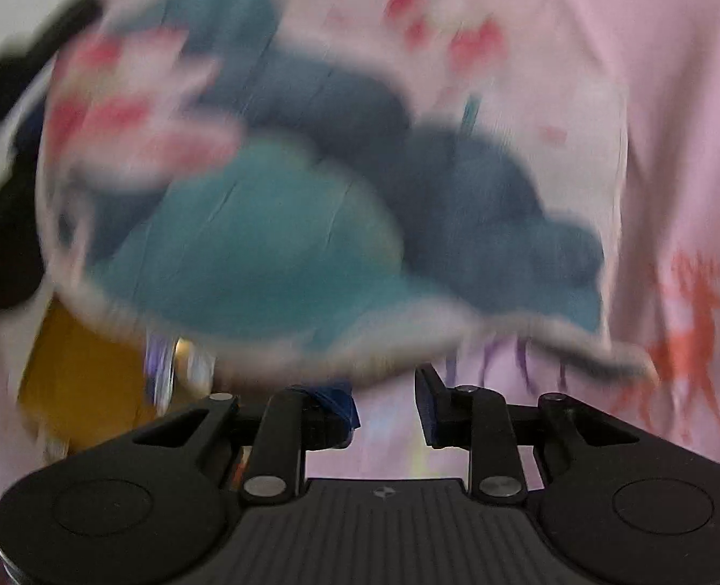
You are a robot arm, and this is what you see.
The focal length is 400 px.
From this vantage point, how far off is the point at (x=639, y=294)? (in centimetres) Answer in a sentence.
Relative to the camera, the point at (x=639, y=294) sits at a depth of 13.9 centimetres.
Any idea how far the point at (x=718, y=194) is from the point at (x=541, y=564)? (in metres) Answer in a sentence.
The distance of the point at (x=718, y=194) from the point at (x=541, y=564) is about 0.159 metres.
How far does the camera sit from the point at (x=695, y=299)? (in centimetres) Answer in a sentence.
The point at (x=695, y=299) has a depth from the camera of 11.1 centimetres.
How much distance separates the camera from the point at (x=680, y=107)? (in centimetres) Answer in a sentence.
In camera coordinates, the point at (x=680, y=107) has a depth of 13.3 centimetres.
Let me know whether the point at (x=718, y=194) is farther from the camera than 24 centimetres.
no
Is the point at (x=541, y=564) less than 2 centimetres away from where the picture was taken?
no
